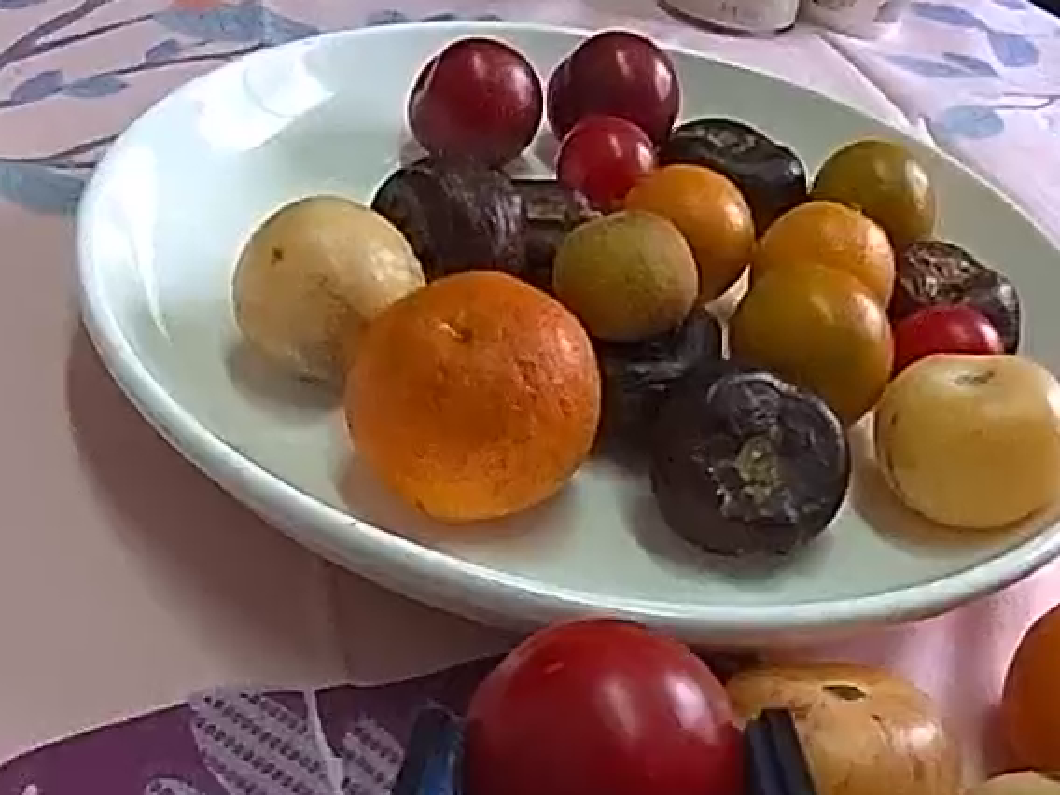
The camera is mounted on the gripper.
- If the true camera distance of the orange seen at (476, 376) were mistakenly recorded as the distance of the red tomato seen at (599, 747), would the recorded value for the red tomato seen at (599, 747) be too high or too low?
= too high
- Assuming identical actual sizes, which would cover fewer pixels: the red tomato seen at (599, 747) or the orange seen at (476, 376)?
= the orange
